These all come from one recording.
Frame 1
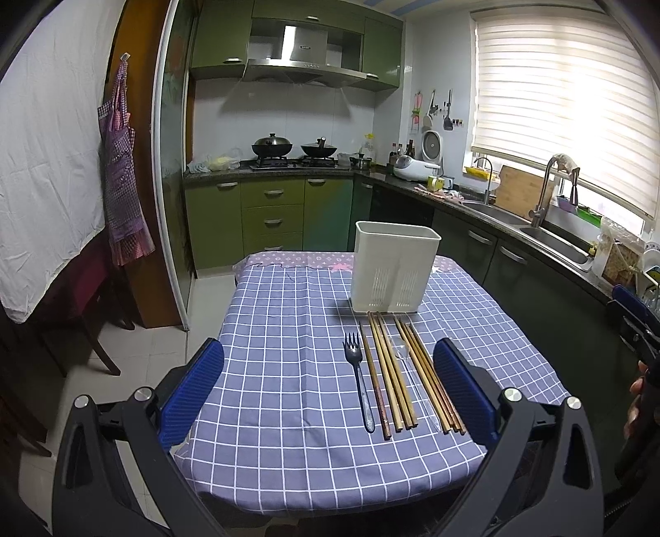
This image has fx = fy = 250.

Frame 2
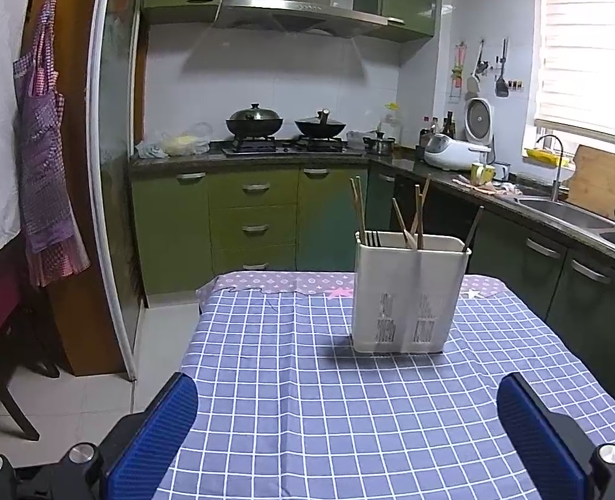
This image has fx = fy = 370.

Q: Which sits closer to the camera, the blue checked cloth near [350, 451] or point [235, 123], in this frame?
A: the blue checked cloth near [350, 451]
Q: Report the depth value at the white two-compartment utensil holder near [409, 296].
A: around 17.7 inches
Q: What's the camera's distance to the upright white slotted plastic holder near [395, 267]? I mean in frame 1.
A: around 16.6 inches
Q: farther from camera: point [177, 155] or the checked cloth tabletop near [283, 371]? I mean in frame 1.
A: point [177, 155]
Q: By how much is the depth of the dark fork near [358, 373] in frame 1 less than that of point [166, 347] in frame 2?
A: 50.0 inches
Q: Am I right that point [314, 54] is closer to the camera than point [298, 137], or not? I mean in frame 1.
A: yes
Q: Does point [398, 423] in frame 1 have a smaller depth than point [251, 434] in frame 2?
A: yes
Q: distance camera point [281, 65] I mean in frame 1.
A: around 53.6 inches
